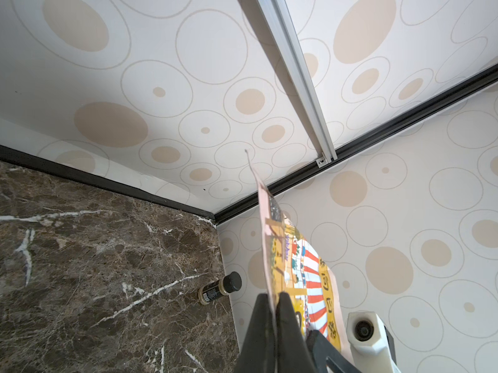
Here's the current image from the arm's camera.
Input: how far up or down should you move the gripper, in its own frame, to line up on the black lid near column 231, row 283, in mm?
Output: The up/down offset of the black lid near column 231, row 283 from the tool axis, in the gripper frame, is 309 millimetres down.
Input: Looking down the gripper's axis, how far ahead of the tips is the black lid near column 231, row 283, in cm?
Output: I'd say 27 centimetres.
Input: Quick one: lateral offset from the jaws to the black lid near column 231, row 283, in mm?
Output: Roughly 89 millimetres left for the black lid near column 231, row 283.
